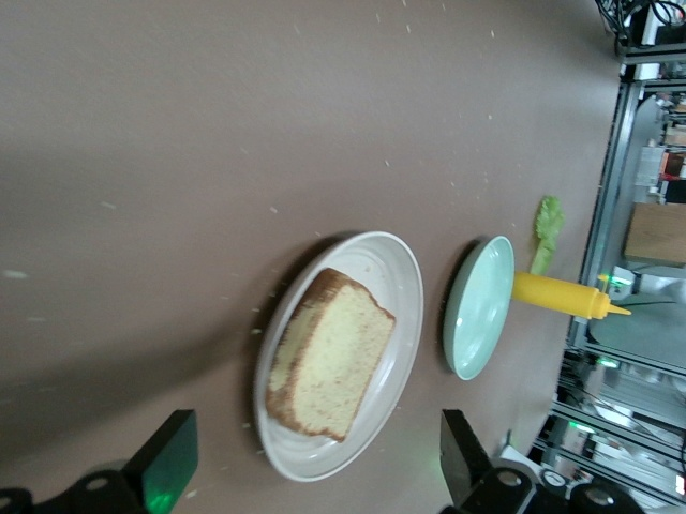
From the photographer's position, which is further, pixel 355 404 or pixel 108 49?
pixel 355 404

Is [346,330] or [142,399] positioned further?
[346,330]

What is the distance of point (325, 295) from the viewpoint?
26.3 cm

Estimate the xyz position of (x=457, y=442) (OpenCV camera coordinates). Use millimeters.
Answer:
(33, 55, 124)

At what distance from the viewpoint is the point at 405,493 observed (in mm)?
543

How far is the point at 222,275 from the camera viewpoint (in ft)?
0.799

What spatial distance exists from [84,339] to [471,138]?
1.385 ft

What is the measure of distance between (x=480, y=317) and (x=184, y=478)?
53.4 cm

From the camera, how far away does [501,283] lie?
0.620 m

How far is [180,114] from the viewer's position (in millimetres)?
203

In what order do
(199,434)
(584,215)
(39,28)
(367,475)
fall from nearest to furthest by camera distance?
(39,28) < (199,434) < (367,475) < (584,215)

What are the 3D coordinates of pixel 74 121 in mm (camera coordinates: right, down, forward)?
(-112, -58, 169)

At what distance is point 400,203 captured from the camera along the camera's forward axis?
0.381 meters

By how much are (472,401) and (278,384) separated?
54.4 centimetres

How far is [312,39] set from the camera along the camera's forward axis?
0.259 metres

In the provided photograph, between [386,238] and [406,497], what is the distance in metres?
0.401

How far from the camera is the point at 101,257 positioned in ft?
0.618

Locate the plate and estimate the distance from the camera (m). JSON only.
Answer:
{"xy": [402, 282], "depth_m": 0.381}

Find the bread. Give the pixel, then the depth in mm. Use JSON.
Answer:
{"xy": [330, 354], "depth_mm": 270}
